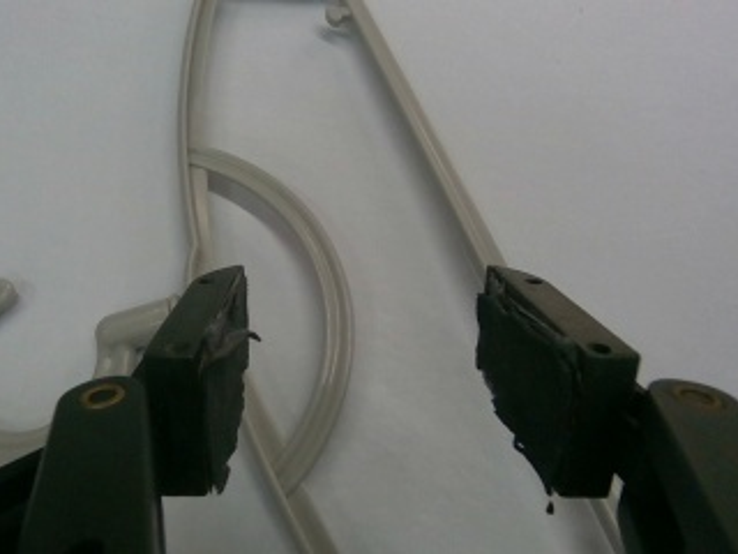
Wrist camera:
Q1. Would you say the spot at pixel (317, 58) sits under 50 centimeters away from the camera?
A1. yes

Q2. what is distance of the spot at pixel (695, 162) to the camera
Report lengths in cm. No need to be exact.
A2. 22 centimeters

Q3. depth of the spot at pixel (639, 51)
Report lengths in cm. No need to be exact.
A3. 24 centimeters

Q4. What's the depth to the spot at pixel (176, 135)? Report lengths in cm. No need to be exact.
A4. 19 centimeters

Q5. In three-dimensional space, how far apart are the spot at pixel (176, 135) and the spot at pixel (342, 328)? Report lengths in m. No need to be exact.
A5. 0.10 meters

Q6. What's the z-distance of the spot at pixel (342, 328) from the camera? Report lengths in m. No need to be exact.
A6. 0.17 meters

